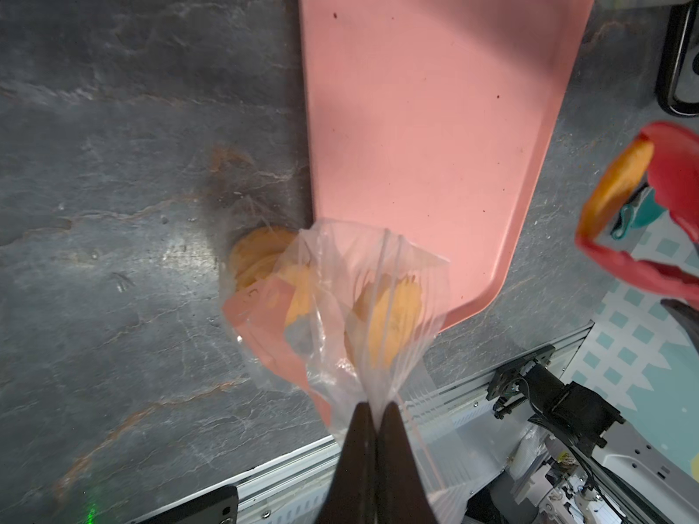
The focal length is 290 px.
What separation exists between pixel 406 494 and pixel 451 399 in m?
0.437

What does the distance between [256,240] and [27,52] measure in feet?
0.333

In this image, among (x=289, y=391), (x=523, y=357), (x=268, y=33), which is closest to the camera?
(x=268, y=33)

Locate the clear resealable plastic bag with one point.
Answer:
(361, 290)

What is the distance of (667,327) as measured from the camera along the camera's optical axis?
571 millimetres

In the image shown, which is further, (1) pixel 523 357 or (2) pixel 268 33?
(1) pixel 523 357

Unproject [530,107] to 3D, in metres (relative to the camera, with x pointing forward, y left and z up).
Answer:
(0.225, -0.149, 0.119)

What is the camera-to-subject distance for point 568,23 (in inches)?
7.95

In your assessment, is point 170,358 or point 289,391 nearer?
point 170,358

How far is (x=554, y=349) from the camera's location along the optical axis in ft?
1.878

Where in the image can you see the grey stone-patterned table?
(88, 180)

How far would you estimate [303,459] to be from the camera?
1.034 ft

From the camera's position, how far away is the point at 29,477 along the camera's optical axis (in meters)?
0.183

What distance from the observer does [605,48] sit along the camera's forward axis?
0.242 metres

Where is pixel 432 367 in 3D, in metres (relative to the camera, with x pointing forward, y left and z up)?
(0.359, -0.105, -0.122)

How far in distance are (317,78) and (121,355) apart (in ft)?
0.571

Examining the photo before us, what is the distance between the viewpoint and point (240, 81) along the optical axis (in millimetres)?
137

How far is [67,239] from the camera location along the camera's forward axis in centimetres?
13.8

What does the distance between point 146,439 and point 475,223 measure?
0.965 ft
